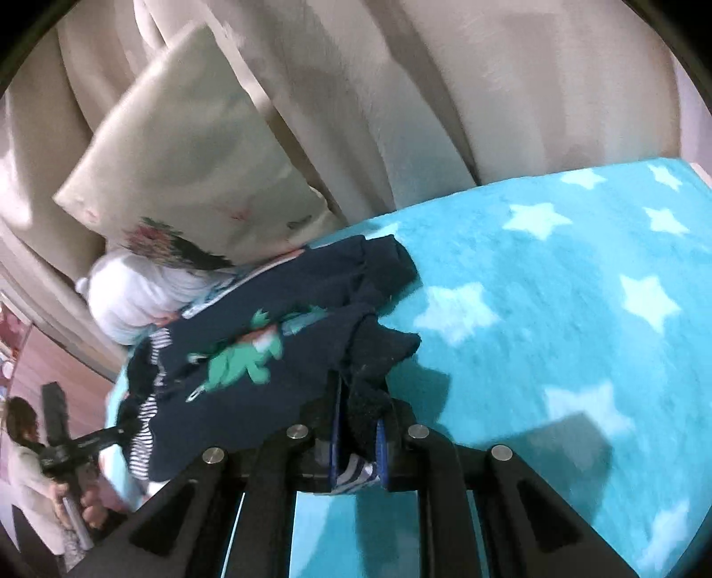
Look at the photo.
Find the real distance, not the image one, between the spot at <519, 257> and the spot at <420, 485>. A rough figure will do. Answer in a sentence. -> From the spot at <519, 257> to the spot at <420, 485> it is 0.17m.
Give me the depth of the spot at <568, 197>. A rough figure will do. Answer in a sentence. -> The range from the camera to the spot at <568, 197> is 0.17m.
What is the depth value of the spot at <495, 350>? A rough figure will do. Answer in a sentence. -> The spot at <495, 350> sits 0.15m from the camera.
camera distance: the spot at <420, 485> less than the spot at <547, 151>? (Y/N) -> Y
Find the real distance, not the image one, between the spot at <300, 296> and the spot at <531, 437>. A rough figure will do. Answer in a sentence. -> A straight line from the spot at <300, 296> to the spot at <531, 437> would be 0.20m long.
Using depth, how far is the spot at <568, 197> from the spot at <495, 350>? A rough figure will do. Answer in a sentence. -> The spot at <568, 197> and the spot at <495, 350> are 0.16m apart.
